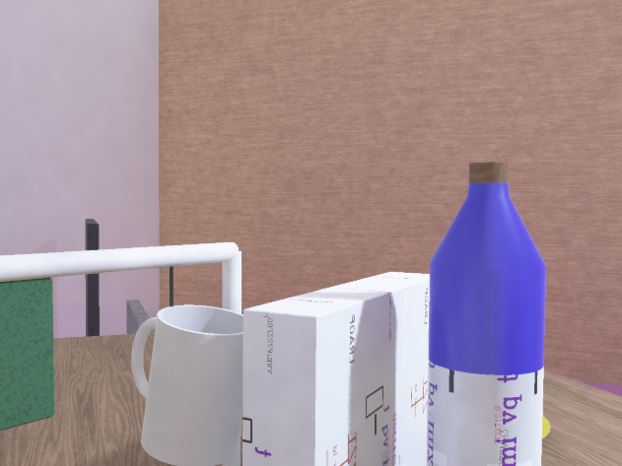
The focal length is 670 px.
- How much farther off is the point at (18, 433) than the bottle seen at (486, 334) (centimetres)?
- 30.4 cm, approximately.
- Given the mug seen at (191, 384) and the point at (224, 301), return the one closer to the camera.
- The closer one is the mug seen at (191, 384).
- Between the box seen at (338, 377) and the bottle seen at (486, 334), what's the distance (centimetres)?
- About 11.2 cm.
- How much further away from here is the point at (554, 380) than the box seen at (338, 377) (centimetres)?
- 58.2 cm farther.
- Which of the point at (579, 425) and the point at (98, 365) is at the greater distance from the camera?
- The point at (98, 365) is deeper.
